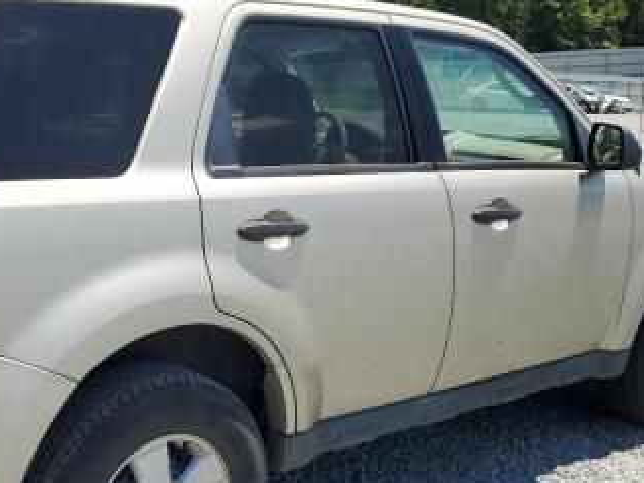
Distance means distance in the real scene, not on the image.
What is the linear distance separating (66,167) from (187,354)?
0.77m

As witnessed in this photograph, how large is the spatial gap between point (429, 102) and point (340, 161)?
52 cm

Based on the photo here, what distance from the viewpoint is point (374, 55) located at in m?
3.48

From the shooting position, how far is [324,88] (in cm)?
332

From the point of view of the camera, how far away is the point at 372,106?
345cm

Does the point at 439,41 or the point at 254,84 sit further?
the point at 439,41

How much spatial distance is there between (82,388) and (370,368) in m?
1.10

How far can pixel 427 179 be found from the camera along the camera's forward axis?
3.47 meters

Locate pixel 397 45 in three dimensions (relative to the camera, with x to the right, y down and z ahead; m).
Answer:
(0.26, -0.70, 3.55)

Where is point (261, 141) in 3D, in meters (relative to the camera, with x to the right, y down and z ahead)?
(-0.19, -0.31, 3.05)

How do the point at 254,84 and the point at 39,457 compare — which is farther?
the point at 254,84

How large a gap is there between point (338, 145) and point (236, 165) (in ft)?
1.65

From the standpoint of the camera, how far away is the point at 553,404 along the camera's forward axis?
5.07m

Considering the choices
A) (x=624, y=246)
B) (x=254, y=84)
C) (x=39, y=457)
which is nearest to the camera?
(x=39, y=457)

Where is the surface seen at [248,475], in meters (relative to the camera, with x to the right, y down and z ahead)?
(-0.22, 0.72, 2.93)

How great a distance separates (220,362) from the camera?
308cm

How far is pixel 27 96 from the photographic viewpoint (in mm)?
2498

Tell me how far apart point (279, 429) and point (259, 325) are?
0.42 m

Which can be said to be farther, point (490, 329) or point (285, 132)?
point (490, 329)

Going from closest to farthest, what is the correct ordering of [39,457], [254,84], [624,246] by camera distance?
1. [39,457]
2. [254,84]
3. [624,246]

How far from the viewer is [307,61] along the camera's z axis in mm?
3276

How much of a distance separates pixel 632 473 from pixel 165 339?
2381 mm

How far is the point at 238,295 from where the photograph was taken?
2806mm
